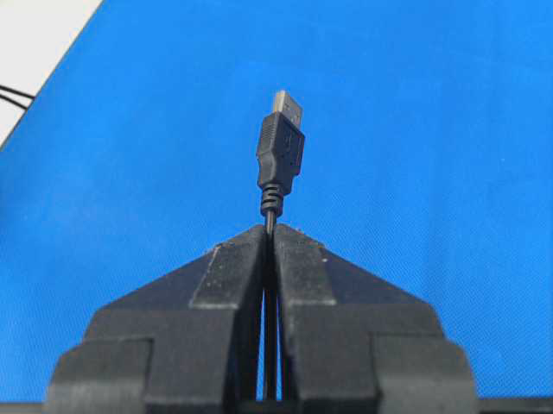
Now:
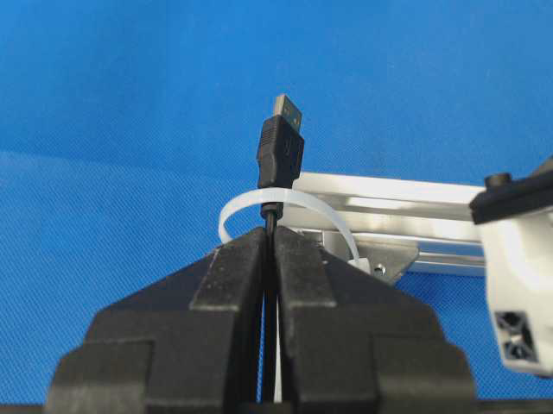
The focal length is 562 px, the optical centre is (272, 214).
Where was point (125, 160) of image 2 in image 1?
[454, 49]
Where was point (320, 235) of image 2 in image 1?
out of view
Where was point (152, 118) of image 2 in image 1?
[471, 23]
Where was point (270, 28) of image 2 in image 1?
out of view
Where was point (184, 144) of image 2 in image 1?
[498, 42]
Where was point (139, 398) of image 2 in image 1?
on the gripper
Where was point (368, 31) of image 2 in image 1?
out of view
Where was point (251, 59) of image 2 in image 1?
out of view
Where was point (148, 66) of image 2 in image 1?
out of view
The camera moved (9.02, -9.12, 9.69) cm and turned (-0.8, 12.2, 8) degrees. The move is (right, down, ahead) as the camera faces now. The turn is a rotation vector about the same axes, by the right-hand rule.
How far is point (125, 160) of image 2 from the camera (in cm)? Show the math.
In image 1: (454, 49)
Lens distortion: small
With the camera's turn undone = (454, 49) rotated by (0.8, -12.2, -8) degrees = (305, 32)
Parallax in x = 305 - 125 = 180 px
Pixels from centre = 305 - 272 = 33 px
Depth = (focal length * move right - pixels from centre * move ahead) / parallax = (562 * 9.02 - 33 * 9.69) / 180 = (5069.24 - 319.77) / 180 = 4749.47 / 180 = 26.4 cm
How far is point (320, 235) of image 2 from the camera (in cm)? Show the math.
In image 1: out of view, so can't triangulate
Estimated depth: about 21.4 cm
